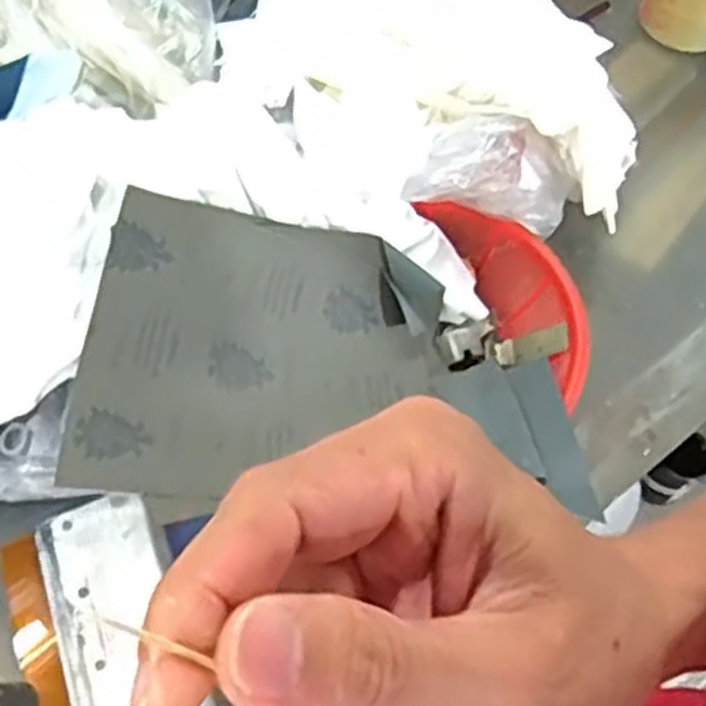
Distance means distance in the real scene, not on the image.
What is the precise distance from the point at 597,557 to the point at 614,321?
2.244ft

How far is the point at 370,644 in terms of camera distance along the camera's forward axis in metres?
0.180

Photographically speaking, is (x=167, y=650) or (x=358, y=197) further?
(x=358, y=197)

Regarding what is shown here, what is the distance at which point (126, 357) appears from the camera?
663 mm

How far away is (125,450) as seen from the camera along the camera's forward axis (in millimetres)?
639

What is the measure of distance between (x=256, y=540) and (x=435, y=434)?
0.154 ft

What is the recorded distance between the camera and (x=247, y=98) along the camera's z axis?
0.782 metres

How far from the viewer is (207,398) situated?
685mm

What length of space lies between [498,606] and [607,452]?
2.135ft

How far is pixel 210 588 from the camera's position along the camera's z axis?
0.175 metres

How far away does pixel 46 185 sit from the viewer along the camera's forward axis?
0.717 meters

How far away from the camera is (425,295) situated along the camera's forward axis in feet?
2.537

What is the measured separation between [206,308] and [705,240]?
52.8 cm

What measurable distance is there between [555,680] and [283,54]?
70.8 centimetres

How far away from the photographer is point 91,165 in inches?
28.84

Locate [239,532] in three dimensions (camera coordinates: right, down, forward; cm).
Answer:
(-2.1, 3.3, 18.0)

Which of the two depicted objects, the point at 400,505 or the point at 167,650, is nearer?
the point at 167,650

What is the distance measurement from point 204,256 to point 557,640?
0.546m

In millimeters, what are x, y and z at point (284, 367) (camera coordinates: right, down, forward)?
(-52, 10, 722)

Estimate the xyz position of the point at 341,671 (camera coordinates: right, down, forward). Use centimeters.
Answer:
(-0.2, 5.7, 17.7)

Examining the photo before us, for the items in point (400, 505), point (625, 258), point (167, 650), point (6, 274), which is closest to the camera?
point (167, 650)

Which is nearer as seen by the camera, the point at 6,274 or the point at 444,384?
the point at 6,274

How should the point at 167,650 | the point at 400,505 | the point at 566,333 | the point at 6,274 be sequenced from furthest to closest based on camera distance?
the point at 566,333 → the point at 6,274 → the point at 400,505 → the point at 167,650
